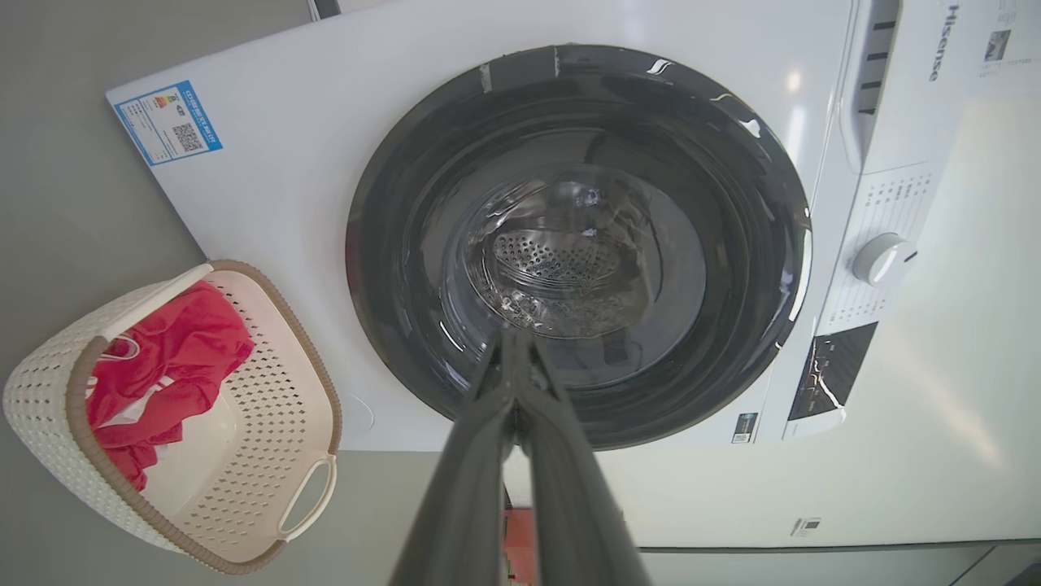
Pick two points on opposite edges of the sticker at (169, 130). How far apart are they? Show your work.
Physical size ~ 7.1 cm
Endpoints: (156, 91), (179, 158)
Size in the image = sqrt((179 - 156)**2 + (158 - 91)**2) = 71 px
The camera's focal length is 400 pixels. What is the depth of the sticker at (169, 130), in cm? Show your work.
Depth = focal length * physical size / size in the image = 400 * 7.1 / 71 = 40.0 cm
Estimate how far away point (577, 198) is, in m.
0.440
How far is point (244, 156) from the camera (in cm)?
42.8
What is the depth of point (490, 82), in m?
0.328
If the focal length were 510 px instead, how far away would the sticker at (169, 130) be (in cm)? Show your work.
Depth = focal length * physical size / size in the image = 510 * 7.1 / 71 = 51.0 cm
